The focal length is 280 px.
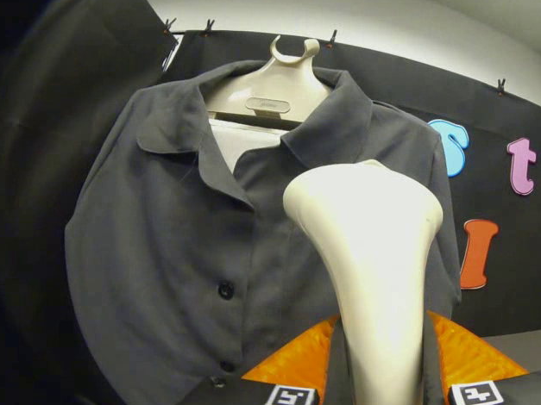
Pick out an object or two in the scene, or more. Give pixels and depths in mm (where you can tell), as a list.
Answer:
- dark grey short-sleeved button shirt [188,240]: 275 mm
- pale hanger [270,90]
- cream garment steamer [374,258]: 119 mm

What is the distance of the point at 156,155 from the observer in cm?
29.7

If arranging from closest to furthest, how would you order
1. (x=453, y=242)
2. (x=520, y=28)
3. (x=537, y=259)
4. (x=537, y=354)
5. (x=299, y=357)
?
(x=299, y=357) → (x=453, y=242) → (x=537, y=354) → (x=537, y=259) → (x=520, y=28)

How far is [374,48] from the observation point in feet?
5.251

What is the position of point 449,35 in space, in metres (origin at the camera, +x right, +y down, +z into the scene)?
(1.257, -1.601, 1.566)

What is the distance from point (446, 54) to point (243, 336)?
2317 mm

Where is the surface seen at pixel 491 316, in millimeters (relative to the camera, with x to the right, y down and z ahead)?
(881, 595, 840)

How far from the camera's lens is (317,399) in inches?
2.58

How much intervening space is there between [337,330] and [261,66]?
37.2cm

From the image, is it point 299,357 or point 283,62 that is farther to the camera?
point 283,62

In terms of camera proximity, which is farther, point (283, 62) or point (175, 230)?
point (283, 62)

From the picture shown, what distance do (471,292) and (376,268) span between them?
1.112m

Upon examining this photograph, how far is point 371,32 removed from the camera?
161.8 centimetres

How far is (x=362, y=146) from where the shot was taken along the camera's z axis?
0.281 metres

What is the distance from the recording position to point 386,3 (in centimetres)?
164.3

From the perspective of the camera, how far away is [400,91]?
3.235 ft

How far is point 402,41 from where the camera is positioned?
1.592m

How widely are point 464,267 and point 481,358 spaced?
1.081 meters
